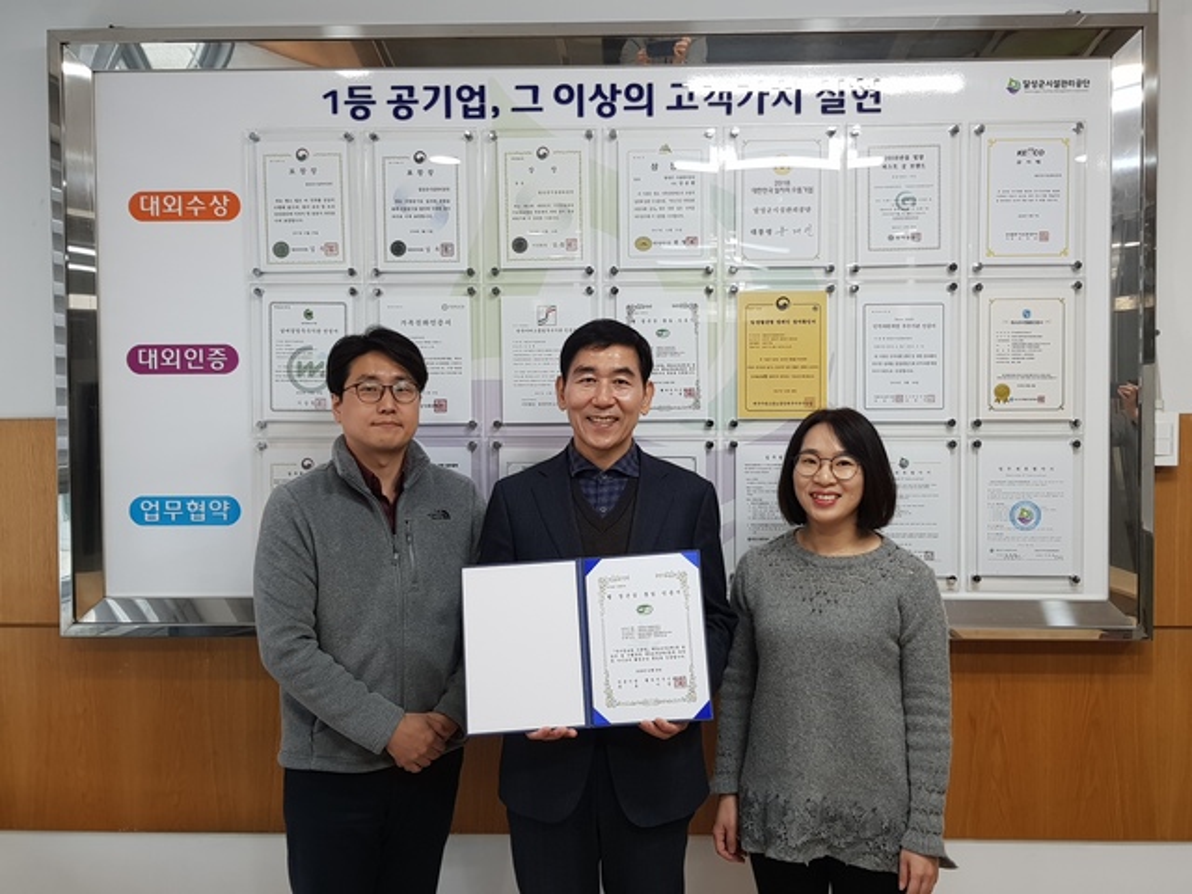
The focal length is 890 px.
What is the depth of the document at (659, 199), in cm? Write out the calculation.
Opposite edges: (665, 133), (665, 268)
Actual span ≈ 31.0 cm
Span in pixels = 268 - 133 = 135 px
Distance = focal length * actual span / span in pixels = 890 * 31.0 / 135 = 204.4 cm
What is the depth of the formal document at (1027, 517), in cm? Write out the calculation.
Opposite edges: (1027, 439), (1027, 577)
Actual span ≈ 31.5 cm
Span in pixels = 577 - 439 = 138 px
Distance = focal length * actual span / span in pixels = 890 * 31.5 / 138 = 203.2 cm
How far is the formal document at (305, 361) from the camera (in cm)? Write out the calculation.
Opposite edges: (307, 300), (307, 413)
Actual span ≈ 26.2 cm
Span in pixels = 413 - 300 = 113 px
Distance = focal length * actual span / span in pixels = 890 * 26.2 / 113 = 206.4 cm
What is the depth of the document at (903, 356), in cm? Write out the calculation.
Opposite edges: (900, 302), (900, 413)
Actual span ≈ 25.2 cm
Span in pixels = 413 - 302 = 111 px
Distance = focal length * actual span / span in pixels = 890 * 25.2 / 111 = 202.1 cm
